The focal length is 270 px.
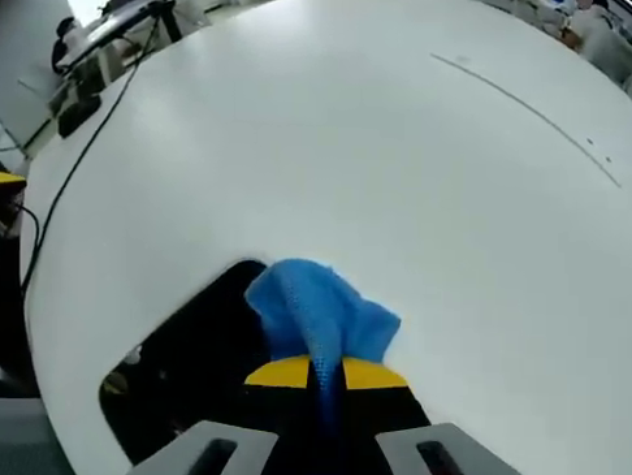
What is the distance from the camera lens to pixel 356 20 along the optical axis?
1.160 ft

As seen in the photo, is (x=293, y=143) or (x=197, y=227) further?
(x=293, y=143)

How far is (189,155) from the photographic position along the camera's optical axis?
0.217 meters

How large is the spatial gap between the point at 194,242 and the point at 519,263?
0.219 metres

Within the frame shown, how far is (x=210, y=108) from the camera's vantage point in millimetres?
249

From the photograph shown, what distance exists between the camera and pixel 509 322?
12.9 cm

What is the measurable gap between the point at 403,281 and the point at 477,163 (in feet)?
0.396

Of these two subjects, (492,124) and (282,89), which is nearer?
(492,124)

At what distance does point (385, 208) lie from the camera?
0.565 ft

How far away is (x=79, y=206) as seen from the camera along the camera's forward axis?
21.1 centimetres

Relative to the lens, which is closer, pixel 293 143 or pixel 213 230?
pixel 213 230

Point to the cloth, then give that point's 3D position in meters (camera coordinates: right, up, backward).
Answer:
[316, 307], at (0.000, -0.030, -0.115)

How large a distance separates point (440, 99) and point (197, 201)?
0.241m

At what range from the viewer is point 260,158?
0.204 m

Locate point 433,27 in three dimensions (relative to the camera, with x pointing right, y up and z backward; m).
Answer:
(0.203, 0.357, -0.336)

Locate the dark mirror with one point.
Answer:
[199, 353]

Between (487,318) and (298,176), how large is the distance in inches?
6.11

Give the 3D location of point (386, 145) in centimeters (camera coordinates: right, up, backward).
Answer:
(5.5, 7.1, -19.9)

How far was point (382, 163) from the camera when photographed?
0.626 ft
